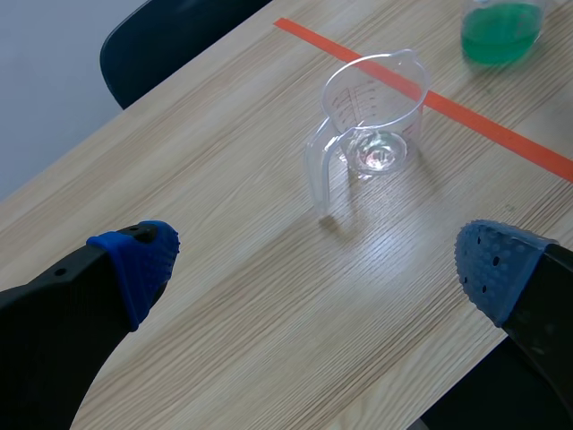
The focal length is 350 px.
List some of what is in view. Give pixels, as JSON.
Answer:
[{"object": "clear beaker", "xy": [372, 117]}, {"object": "green beaker", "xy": [501, 27]}]

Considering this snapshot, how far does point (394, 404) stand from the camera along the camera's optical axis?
260 millimetres

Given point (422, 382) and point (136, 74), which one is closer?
point (422, 382)

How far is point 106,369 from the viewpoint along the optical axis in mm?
349

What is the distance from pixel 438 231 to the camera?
1.031 ft

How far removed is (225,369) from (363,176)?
0.231 meters

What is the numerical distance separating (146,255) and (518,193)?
32.5 cm

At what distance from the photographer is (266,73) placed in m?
0.509

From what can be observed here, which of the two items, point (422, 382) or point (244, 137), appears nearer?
point (422, 382)

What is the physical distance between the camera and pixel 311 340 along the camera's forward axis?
30.2cm

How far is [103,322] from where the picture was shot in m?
0.083

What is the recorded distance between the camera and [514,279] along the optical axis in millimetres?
82

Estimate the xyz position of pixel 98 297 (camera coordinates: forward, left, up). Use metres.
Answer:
(0.080, 0.044, -0.017)

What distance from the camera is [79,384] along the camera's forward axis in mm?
76

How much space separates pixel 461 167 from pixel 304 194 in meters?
0.158

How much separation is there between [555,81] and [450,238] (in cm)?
20.7

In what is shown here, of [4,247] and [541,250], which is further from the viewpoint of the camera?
[4,247]

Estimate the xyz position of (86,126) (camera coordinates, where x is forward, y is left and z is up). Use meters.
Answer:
(0.839, 0.489, 0.230)
